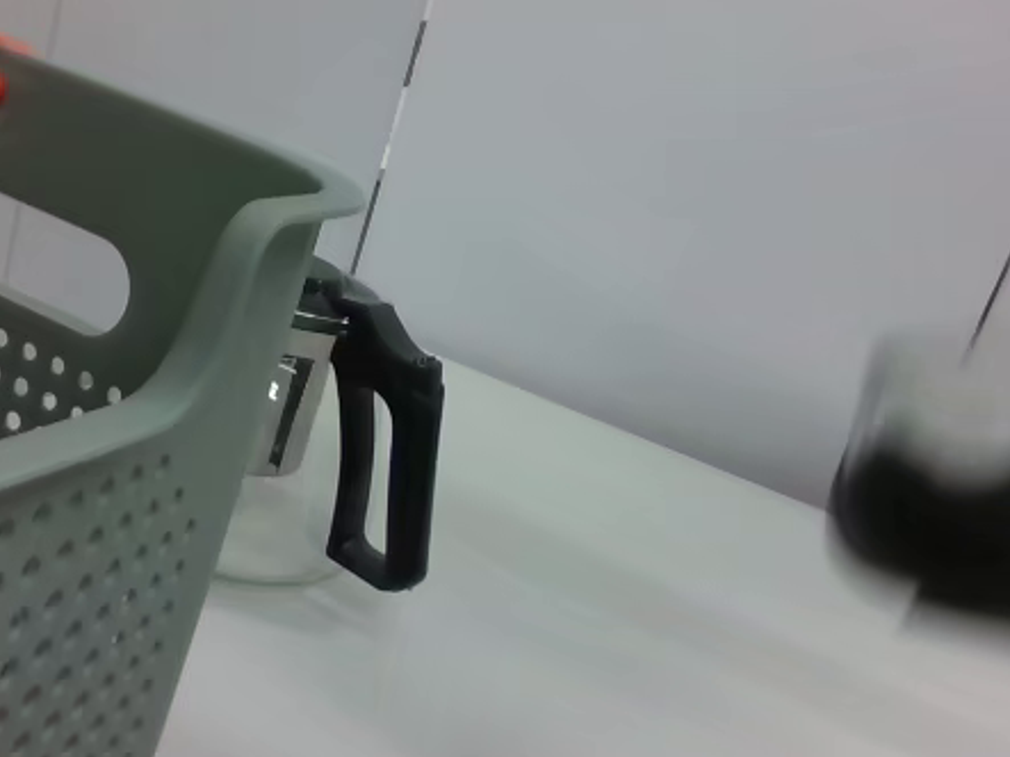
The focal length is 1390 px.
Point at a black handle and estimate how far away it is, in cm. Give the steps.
Position in the image: (377, 356)
Endpoints: (384, 589), (386, 304)
Apparent size = √((386 - 384)² + (589 - 304)²) = 285 px
Real size ≈ 11.0 cm
Depth = focal length · real size / apparent size = 1390 · 11.0 / 285 = 53.6 cm
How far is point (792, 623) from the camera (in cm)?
67.8
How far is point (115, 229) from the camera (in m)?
0.356
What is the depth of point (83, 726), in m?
0.286
